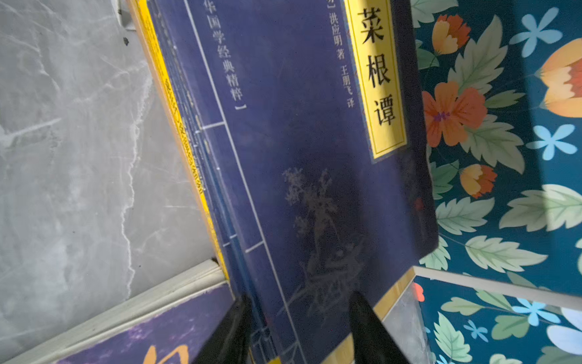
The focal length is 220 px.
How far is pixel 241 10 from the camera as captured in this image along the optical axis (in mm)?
91

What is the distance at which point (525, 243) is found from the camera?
0.24 metres

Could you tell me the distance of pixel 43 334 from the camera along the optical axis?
0.398 feet

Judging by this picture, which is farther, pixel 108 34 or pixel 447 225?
pixel 447 225

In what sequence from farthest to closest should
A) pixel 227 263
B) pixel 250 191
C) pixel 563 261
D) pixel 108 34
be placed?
1. pixel 563 261
2. pixel 108 34
3. pixel 227 263
4. pixel 250 191

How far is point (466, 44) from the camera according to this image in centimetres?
22.7

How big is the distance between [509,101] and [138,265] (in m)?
0.35

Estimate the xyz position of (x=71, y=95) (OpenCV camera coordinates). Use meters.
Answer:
(-0.124, -0.046, 0.130)

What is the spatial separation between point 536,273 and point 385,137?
0.28m

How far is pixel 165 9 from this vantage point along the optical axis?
0.256 feet

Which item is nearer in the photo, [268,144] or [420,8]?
[268,144]

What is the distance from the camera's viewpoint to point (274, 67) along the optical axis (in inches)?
3.90

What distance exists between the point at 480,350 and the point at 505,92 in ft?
1.10

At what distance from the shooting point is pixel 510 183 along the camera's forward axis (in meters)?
0.24

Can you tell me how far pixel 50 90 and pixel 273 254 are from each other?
147mm

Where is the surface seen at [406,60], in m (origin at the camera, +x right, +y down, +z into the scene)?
(0.071, -0.070, 0.133)

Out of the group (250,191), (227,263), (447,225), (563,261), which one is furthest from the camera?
(447,225)

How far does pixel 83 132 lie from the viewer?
132 mm

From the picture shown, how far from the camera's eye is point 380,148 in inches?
5.18

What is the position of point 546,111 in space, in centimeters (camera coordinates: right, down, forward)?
(24.1, -6.2, 20.1)

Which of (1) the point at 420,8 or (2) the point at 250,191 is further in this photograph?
(1) the point at 420,8

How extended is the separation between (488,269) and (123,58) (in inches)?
16.62

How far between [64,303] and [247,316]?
11.2 cm
